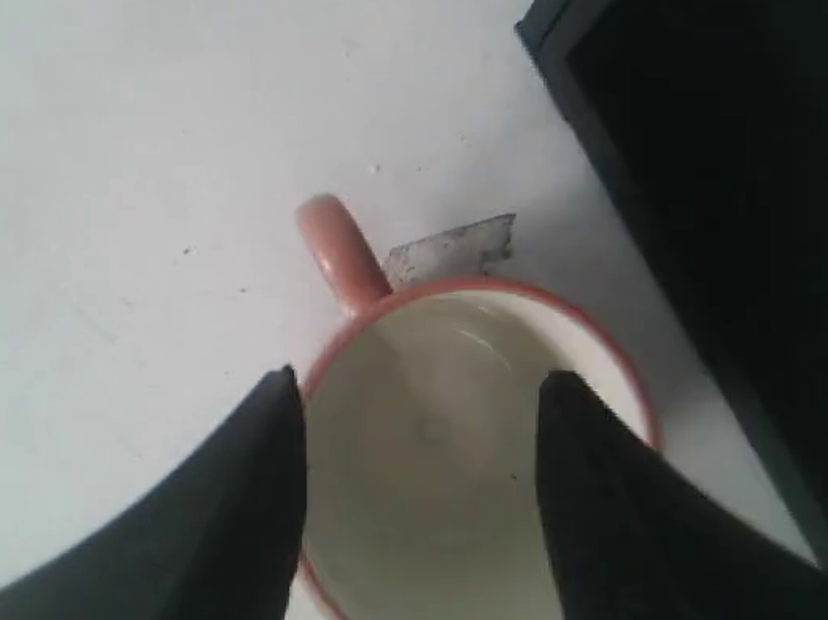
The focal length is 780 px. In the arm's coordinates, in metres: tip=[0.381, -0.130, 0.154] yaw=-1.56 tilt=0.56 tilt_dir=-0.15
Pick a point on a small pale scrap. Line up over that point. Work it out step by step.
Small pale scrap: pixel (469, 248)
Where the gripper would land: (377, 401)
Error right in the picture ≈ 0.033 m
Error up in the picture ≈ 0.052 m
Picture right, in the arm's axes = (cos(yaw), sin(yaw)) = (cos(-1.56), sin(-1.56)) = (0.011, -1.000)
Picture up, in the arm's axes = (-sin(yaw), cos(yaw)) = (1.000, 0.011)
Move = error right · picture right + error up · picture up = 0.033 · (0.011, -1.000) + 0.052 · (1.000, 0.011) = (0.052, -0.032) m
Target = tip + move = (0.381, -0.130) + (0.052, -0.032) = (0.433, -0.162) m
Distance to move = √(0.052² + (-0.032)²) = 0.061 m
Lined up before the move (within 0.02 m)? 0.061 ≥ 0.02, so no
